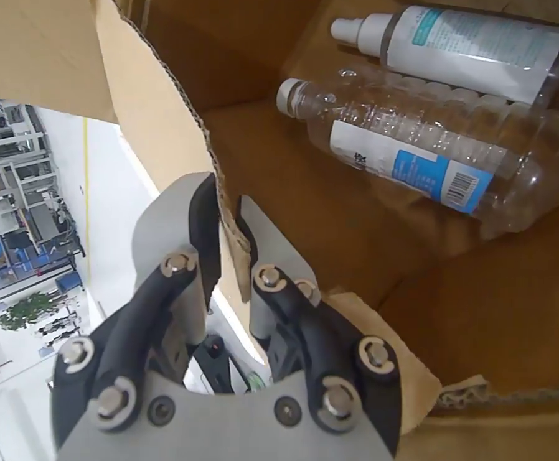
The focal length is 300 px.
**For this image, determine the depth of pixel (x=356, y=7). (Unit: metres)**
0.23

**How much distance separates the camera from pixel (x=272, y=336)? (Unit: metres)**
0.09

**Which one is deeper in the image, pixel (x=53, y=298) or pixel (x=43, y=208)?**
pixel (x=53, y=298)

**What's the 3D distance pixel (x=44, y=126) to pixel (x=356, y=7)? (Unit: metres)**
4.91

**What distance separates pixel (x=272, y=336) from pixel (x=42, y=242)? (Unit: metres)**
5.75

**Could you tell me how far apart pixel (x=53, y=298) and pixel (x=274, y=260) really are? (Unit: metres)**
7.21

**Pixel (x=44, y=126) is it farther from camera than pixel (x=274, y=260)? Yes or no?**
Yes.

